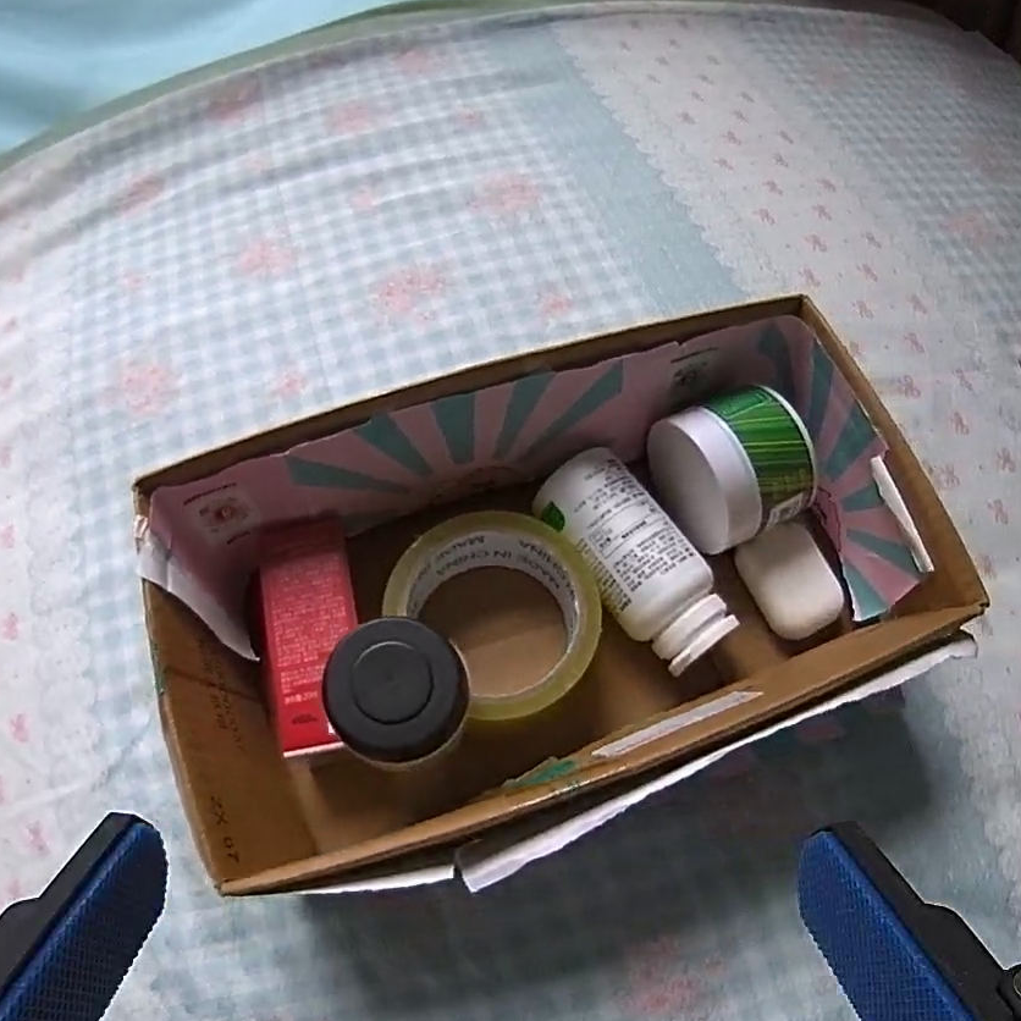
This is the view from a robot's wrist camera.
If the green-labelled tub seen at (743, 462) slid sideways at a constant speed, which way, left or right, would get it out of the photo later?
left
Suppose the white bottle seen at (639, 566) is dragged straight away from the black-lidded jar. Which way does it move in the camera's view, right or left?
right
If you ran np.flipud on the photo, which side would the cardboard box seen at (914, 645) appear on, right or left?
right
